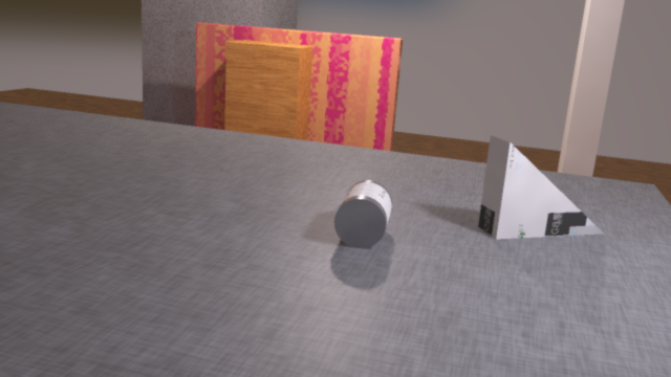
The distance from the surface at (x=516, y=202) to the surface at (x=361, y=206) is 21.0 centimetres.
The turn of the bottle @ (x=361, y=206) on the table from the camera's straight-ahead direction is 8°.
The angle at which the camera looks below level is 15°.
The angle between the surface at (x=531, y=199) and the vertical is 0°.
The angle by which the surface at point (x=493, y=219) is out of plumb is 0°.
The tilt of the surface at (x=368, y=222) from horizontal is 90°.
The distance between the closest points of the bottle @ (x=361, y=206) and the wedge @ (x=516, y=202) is 12.2 centimetres.
